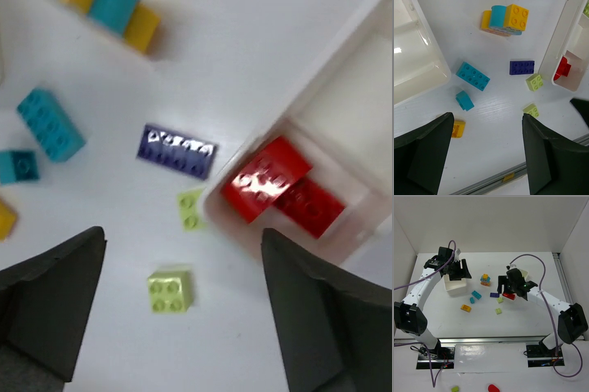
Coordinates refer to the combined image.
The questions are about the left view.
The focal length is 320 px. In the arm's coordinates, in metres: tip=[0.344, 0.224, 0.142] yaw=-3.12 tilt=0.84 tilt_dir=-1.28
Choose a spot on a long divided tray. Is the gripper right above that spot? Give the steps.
Long divided tray: at (349, 123)
Where the gripper would land: (215, 215)
Gap right in the image ≈ 0.089 m
Gap up in the image ≈ 0.065 m
Image right, in the arm's axes = (cos(yaw), sin(yaw)) = (cos(-3.12), sin(-3.12)) = (-1.000, -0.022)
Image up, in the arm's axes = (-sin(yaw), cos(yaw)) = (0.022, -1.000)
Move = gap right · image right + gap up · image up = 0.089 · (-1.000, -0.022) + 0.065 · (0.022, -1.000) = (-0.088, -0.067) m
Goal = tip + move = (0.344, 0.224) + (-0.088, -0.067) = (0.256, 0.157) m
Distance to move = √((-0.088)² + (-0.067)²) = 0.111 m
Lined up (within 0.02 m)? 0.111 ≥ 0.02, so no
